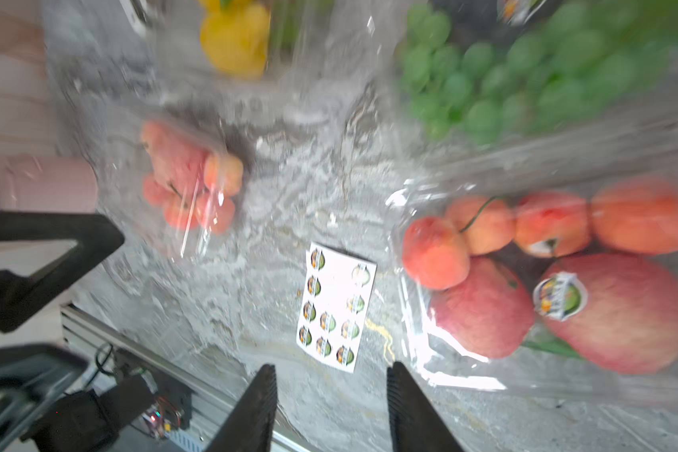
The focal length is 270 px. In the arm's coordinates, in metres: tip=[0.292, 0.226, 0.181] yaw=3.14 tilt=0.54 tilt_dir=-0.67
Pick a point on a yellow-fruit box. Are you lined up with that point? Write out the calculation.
Yellow-fruit box: at (237, 35)
Spot straight below the gripper: (415, 261)
Gap right in the picture ~ -0.150 m
Gap up in the picture ~ 0.186 m
Picture right, in the arm's axes = (cos(yaw), sin(yaw)) = (cos(3.14), sin(3.14)) = (-1.000, 0.002)
Picture up, in the arm's axes = (-sin(yaw), cos(yaw)) = (-0.002, -1.000)
Move = gap right * picture right + gap up * picture up = -0.150 * (-1.000, 0.002) + 0.186 * (-0.002, -1.000) = (0.150, -0.186) m
New position = tip + move = (0.292, 0.226) + (0.150, -0.186) = (0.442, 0.040) m
Length of the move = sqrt(0.150**2 + (-0.186)**2) = 0.239 m
Lined up (within 0.02 m)? 0.239 >= 0.02, so no
